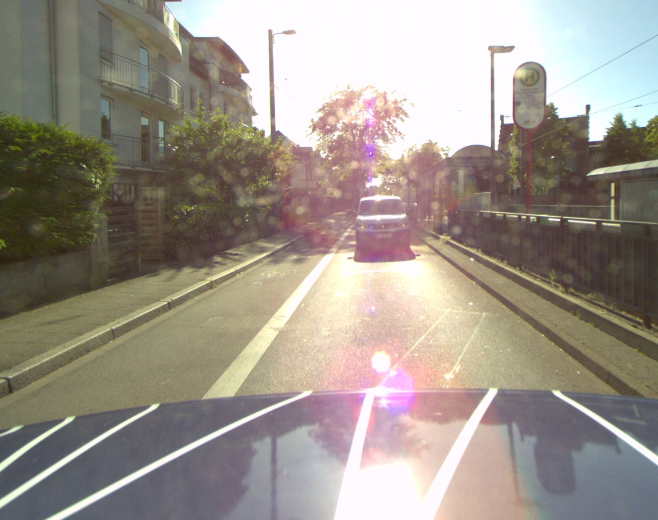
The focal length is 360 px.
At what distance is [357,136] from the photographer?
46264 mm

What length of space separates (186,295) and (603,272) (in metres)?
6.45

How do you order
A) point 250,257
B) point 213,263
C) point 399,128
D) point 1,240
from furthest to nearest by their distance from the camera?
point 399,128 → point 250,257 → point 213,263 → point 1,240

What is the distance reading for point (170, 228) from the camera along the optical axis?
9488 millimetres

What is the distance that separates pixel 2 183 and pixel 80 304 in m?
2.16

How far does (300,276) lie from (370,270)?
1.72 m

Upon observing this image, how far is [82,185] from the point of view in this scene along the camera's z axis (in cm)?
591

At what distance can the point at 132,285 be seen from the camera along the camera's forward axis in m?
7.67

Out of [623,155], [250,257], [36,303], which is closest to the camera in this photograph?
[36,303]

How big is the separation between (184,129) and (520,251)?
16.9 meters

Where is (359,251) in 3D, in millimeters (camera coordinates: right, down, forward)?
(1065, -294, 11837)

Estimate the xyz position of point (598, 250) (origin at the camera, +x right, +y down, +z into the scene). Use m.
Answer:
(2.97, -0.09, 3.64)

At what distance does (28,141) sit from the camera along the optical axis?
5267mm

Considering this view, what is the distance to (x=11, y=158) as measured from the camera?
5002 mm

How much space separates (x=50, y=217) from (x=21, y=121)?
7.62 metres

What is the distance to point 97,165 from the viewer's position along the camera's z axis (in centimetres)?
640

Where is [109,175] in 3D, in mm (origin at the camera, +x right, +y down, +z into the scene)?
(-3703, -1483, 6540)

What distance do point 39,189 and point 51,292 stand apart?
5.04 ft

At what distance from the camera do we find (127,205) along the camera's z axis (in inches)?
299

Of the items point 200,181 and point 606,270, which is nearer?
point 606,270

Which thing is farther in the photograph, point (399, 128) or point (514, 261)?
point (399, 128)

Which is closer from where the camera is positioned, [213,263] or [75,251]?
[75,251]

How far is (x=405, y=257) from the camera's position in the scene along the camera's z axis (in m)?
10.6
